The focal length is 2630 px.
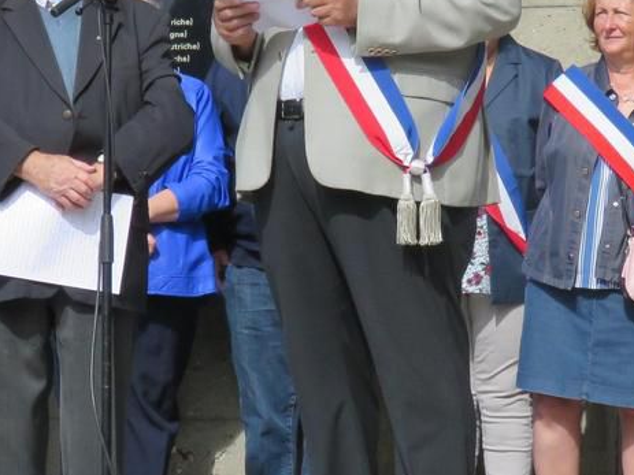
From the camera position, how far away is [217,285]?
28.2ft

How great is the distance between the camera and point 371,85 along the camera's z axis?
6506 millimetres

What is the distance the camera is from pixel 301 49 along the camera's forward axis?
6638mm

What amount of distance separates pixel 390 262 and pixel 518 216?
6.67 ft

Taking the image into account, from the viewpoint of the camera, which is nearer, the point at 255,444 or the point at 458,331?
the point at 458,331

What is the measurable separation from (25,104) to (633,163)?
201 centimetres

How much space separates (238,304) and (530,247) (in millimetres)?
973

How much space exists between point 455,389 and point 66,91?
1473 mm

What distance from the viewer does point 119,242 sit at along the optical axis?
7.18 m

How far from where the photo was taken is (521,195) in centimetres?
857

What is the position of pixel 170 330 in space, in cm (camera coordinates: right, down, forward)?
(-48, 30, 862)

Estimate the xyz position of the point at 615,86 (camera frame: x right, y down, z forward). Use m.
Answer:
(0.95, -0.48, 8.36)

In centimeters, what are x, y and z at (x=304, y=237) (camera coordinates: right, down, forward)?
(-3, 0, 664)

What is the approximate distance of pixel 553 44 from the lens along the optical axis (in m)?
9.01

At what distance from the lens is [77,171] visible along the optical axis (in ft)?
23.1

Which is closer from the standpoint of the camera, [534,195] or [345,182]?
[345,182]

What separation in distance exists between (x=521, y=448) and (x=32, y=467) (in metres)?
1.86

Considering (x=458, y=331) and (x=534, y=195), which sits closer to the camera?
(x=458, y=331)

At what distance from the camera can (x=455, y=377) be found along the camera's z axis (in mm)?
6611

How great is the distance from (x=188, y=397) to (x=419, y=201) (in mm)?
2741

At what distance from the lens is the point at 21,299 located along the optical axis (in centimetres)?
722
